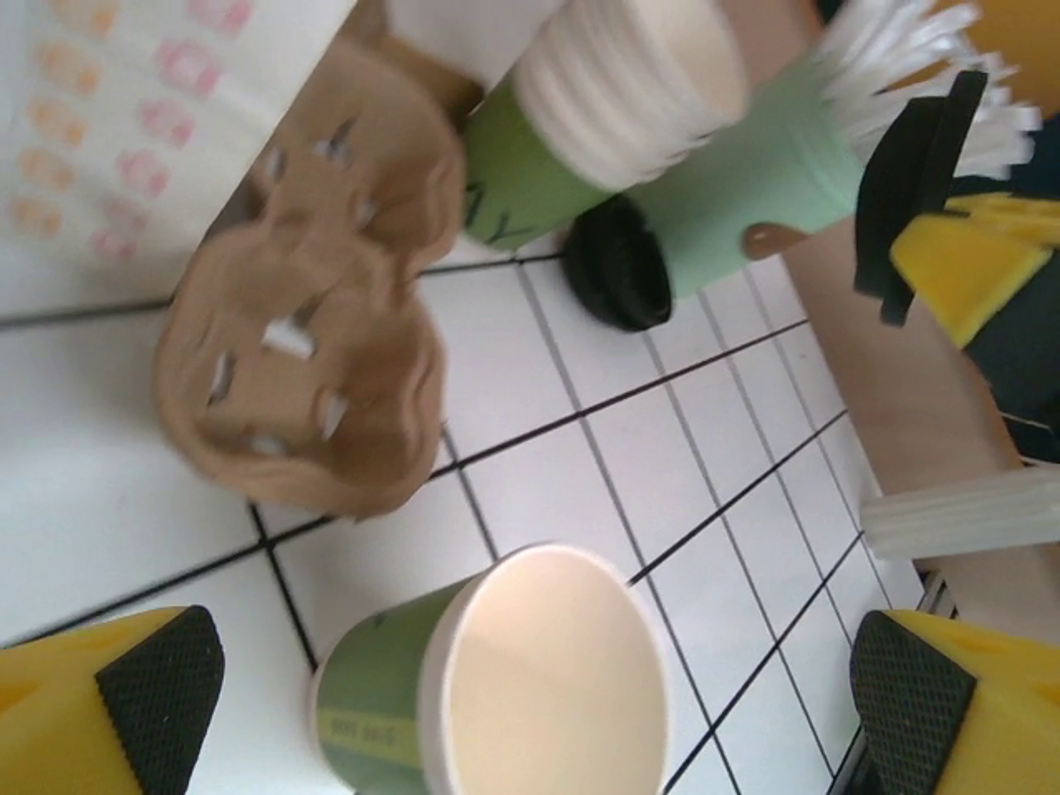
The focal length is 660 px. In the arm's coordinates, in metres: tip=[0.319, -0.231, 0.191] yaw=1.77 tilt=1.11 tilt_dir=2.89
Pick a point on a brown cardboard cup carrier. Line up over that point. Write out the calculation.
Brown cardboard cup carrier: pixel (300, 363)
Spot straight below the gripper: (175, 692)
Gap right in the image ≈ 0.017 m
Gap up in the image ≈ 0.129 m
Image right, in the arm's axes = (cos(yaw), sin(yaw)) = (cos(1.77), sin(1.77)) = (-0.198, 0.980)
Image up, in the arm's axes = (-sin(yaw), cos(yaw)) = (-0.980, -0.198)
Move = gap right * image right + gap up * image up = 0.017 * (-0.198, 0.980) + 0.129 * (-0.980, -0.198) = (-0.130, -0.009) m
Target = tip + move = (0.319, -0.231) + (-0.130, -0.009) = (0.189, -0.240) m
Length of the move = sqrt((-0.130)^2 + (-0.009)^2) = 0.130 m
Lined up before moving (within 0.02 m)? 0.130 >= 0.02, so no
